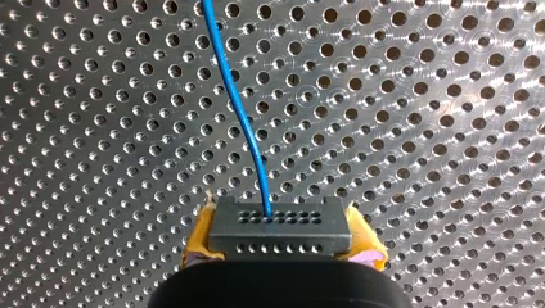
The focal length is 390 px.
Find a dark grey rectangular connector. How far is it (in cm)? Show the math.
Pixel: (305, 232)
Opposite edges: (211, 227), (347, 227)
Apparent size = 347 - 211 = 136 px
Physical size: about 4.0 cm
Depth = focal length * physical size / apparent size = 390 * 4.0 / 136 = 11.5 cm
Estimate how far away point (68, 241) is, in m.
0.342
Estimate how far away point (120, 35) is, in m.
0.262
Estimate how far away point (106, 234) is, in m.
0.332
